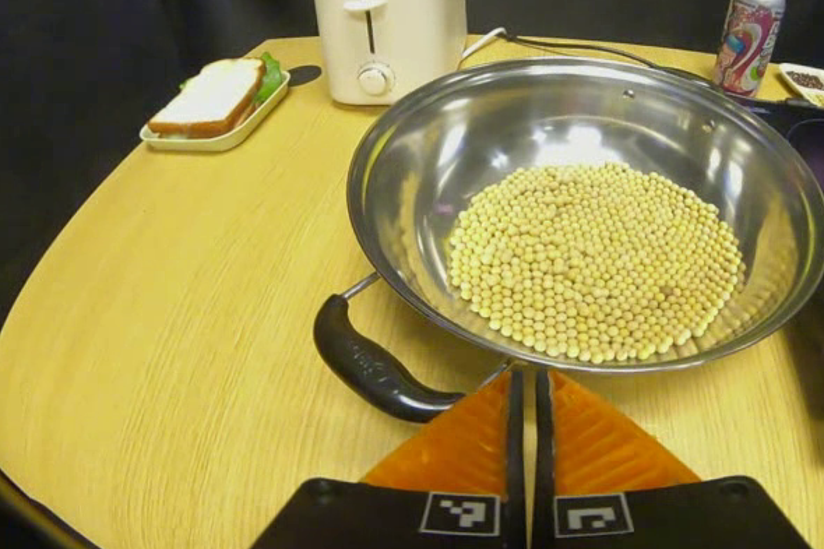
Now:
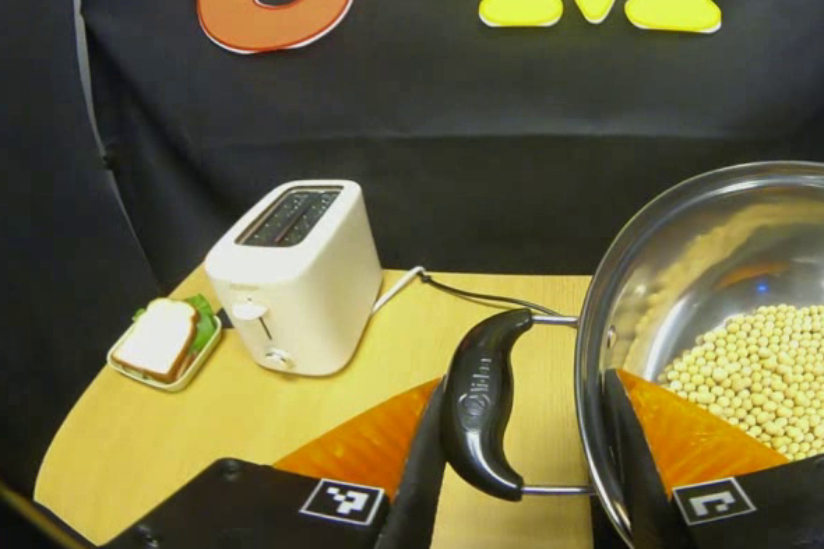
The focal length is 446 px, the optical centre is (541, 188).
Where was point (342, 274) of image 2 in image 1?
[451, 2]
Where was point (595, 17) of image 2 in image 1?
out of view
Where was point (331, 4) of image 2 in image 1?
out of view
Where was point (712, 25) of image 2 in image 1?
out of view
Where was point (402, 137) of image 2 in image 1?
out of view
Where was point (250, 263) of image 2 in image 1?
out of view
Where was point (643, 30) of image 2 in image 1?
out of view
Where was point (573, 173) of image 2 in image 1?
out of view
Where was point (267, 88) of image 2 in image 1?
out of view
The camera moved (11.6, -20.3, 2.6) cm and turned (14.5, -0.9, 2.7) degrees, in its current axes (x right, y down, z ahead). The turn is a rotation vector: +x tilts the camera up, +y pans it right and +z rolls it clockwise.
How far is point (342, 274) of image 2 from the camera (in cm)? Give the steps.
Match in image 1: (451, 2)
Lens distortion: too large to triangulate
Depth by eye ≈ 42.9 cm
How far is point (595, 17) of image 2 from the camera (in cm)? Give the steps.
Match in image 1: out of view, so can't triangulate
Depth by eye ≈ 59.1 cm
